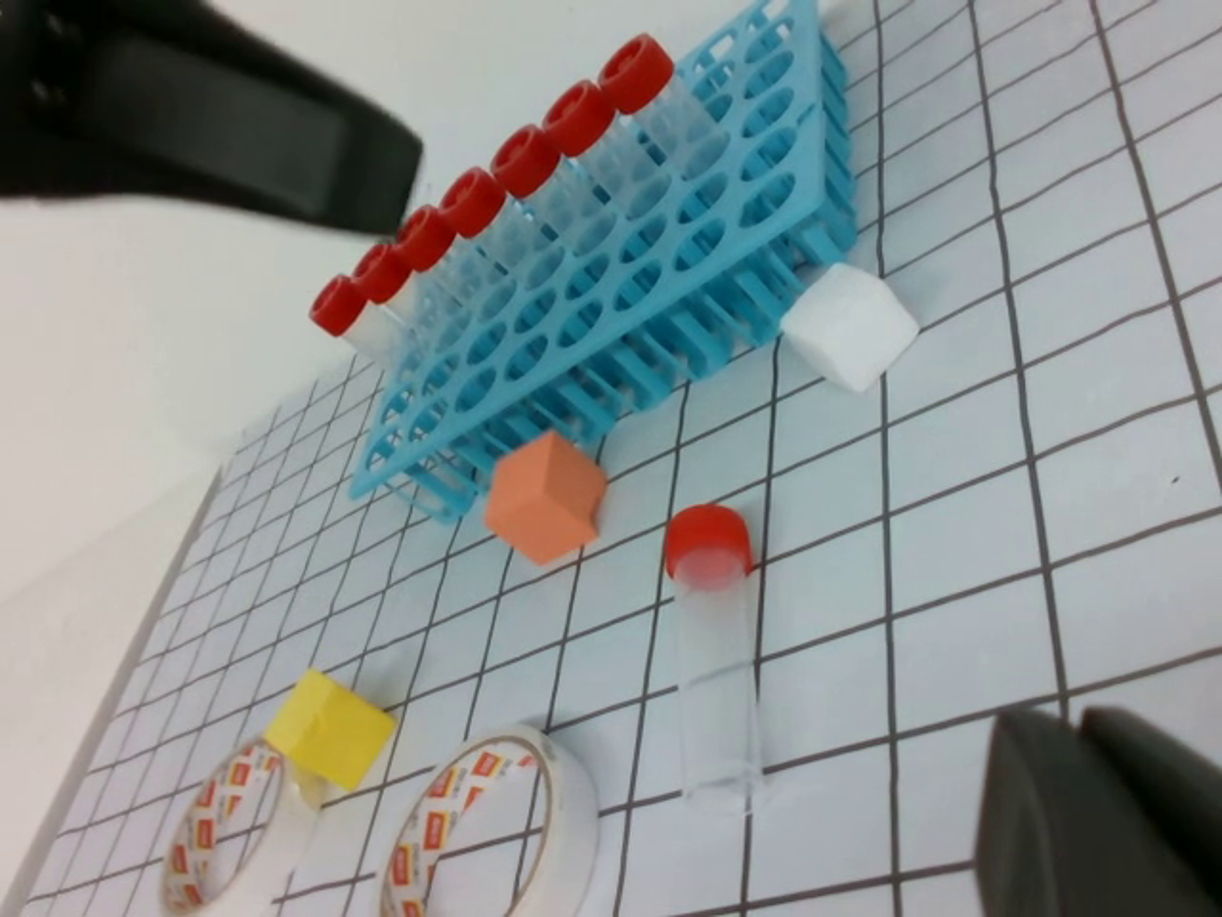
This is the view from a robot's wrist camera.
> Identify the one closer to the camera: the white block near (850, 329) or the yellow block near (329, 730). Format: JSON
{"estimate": "white block"}
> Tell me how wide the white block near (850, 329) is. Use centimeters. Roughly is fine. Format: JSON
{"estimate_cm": 4}
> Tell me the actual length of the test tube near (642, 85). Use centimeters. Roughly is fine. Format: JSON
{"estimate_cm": 6}
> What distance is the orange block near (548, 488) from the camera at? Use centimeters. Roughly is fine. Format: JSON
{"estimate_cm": 45}
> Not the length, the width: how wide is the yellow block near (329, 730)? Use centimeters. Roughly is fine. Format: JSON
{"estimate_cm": 4}
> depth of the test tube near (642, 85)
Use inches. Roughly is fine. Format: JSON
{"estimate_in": 18}
